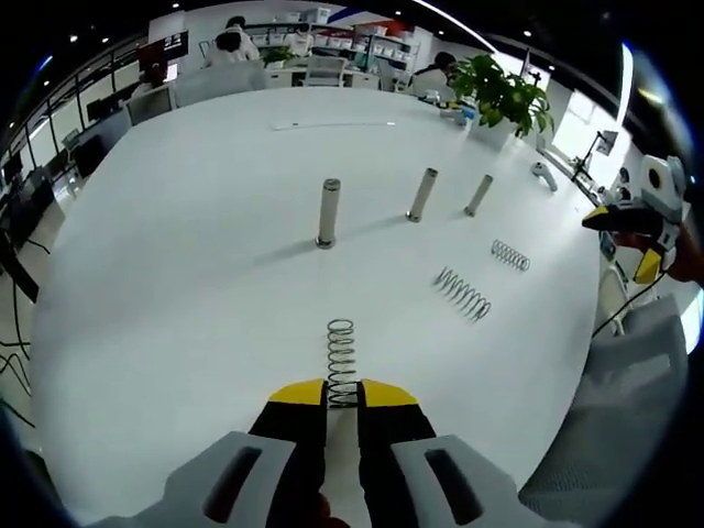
Operator: How far away from the viewer does the point at column 167, row 182 sit? Tell me briefly.
Robot: It's roughly 23.1 cm from the lens.
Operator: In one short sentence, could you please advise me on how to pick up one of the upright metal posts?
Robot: Please grasp the post gently around its middle and lift it straight up so that it doesn't tip over.
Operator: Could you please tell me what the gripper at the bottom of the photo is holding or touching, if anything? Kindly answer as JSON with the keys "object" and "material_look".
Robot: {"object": "coil spring", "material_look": "metallic wire"}
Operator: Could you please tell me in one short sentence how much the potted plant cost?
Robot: I'm sorry, but the plant's price can't be told from a photo.
Operator: Estimate how far from the lens the point at column 334, row 275 is. Tell me briefly.
Robot: Looks like 17.6 cm.
Operator: Please verify whether the lens is less than 62 cm from the point at column 535, row 230. Write 1 for yes and 0 for no.
Robot: 1
Operator: How far is the white tabletop at column 198, row 309 from me, looking through this camera? Tell me briefly.
Robot: Its depth is about 14.1 cm.
